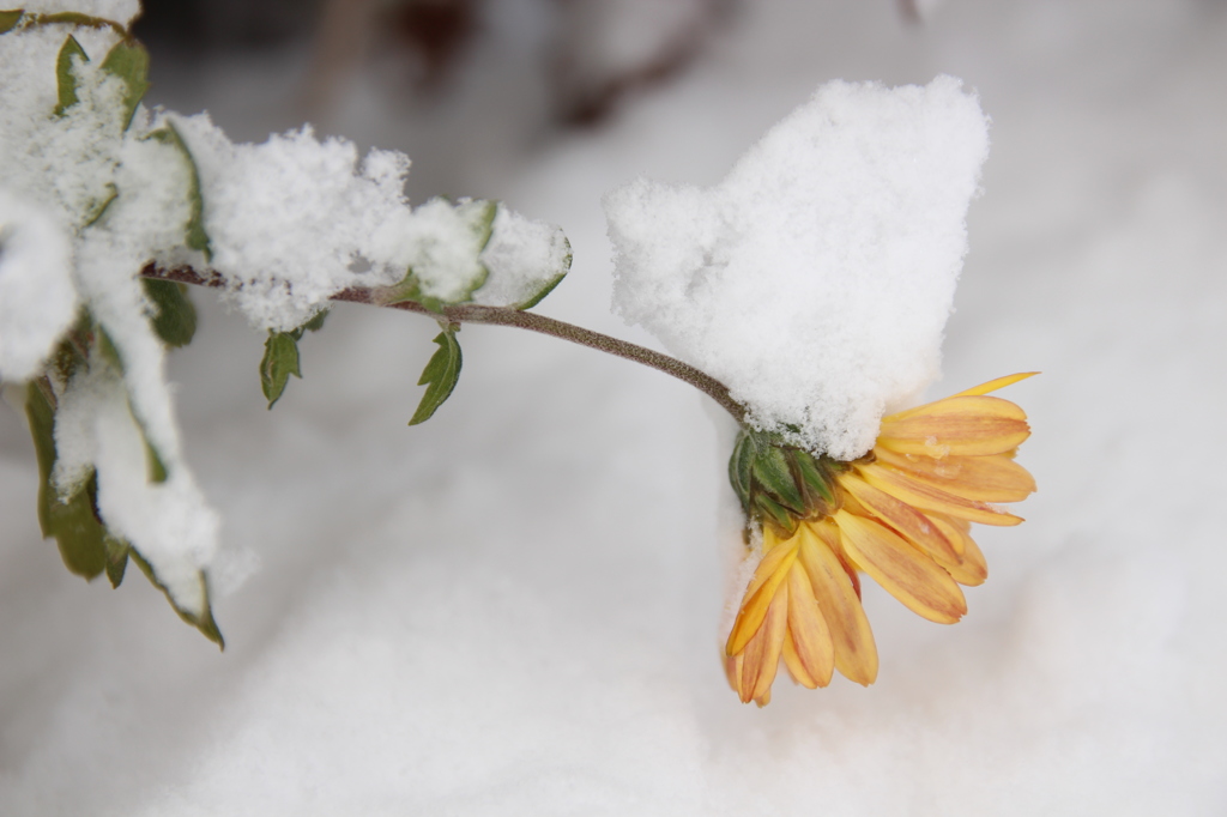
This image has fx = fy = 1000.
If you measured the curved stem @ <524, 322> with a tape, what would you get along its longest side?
6.8 cm
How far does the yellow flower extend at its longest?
4.9 cm
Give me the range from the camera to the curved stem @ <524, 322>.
11.1 cm
